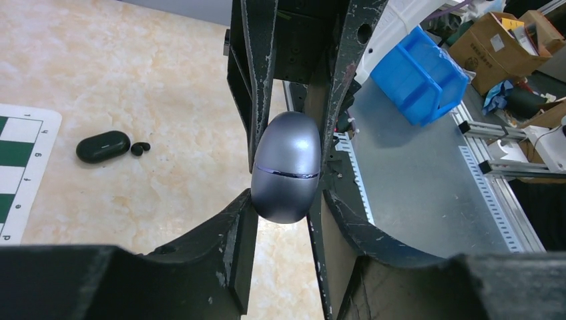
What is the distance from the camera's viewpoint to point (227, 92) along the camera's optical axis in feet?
1.833

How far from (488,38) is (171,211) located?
3323 millimetres

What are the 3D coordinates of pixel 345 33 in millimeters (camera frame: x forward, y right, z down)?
(144, 29, -64)

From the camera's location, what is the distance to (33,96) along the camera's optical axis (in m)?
0.416

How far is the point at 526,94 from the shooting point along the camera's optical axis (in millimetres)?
2660

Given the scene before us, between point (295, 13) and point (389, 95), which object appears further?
point (389, 95)

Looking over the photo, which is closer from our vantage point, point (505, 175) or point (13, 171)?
point (13, 171)

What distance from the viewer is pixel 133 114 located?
461mm

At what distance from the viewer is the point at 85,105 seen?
1.439 ft

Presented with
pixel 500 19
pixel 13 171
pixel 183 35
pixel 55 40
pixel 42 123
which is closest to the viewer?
pixel 13 171

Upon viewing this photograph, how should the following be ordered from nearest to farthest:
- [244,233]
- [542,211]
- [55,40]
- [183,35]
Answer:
[244,233] < [55,40] < [183,35] < [542,211]

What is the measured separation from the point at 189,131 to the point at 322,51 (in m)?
0.358

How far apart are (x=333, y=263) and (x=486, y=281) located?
70mm

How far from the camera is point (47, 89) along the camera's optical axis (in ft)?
1.405

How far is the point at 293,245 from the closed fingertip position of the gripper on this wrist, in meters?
0.322

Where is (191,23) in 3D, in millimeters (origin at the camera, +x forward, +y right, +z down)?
(620, -209, -297)

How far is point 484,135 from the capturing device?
0.803 m

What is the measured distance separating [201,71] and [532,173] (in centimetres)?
89.0

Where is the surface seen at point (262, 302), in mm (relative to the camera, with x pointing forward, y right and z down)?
(392, -34, 195)

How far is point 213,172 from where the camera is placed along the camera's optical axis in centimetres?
46.3

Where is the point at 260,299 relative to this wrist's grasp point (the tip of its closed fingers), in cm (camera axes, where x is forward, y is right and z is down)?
(24.3, -3.7, 17.2)

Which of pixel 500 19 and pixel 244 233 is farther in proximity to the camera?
pixel 500 19

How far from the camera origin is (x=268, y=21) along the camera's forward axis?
5.37 inches

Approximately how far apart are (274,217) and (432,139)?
2.336 feet

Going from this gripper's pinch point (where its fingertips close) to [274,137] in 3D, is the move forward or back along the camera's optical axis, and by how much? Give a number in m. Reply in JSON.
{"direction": "back", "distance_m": 0.037}

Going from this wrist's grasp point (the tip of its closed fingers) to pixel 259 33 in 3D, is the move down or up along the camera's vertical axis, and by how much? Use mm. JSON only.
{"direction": "up", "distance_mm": 80}

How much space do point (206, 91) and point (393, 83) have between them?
1.477 ft
